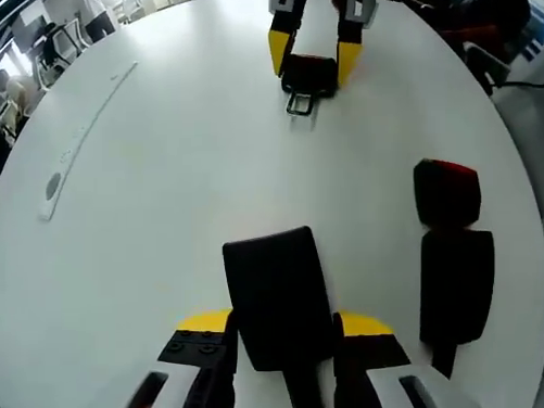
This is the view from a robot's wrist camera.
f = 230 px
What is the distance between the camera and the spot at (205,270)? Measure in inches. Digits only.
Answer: 5.6
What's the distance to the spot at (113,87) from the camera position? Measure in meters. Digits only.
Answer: 0.256
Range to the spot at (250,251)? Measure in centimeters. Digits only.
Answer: 11.0
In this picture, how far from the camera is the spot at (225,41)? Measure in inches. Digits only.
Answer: 10.3
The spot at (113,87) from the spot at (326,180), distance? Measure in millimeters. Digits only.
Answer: 340
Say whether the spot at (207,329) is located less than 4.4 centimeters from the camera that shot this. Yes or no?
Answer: No.
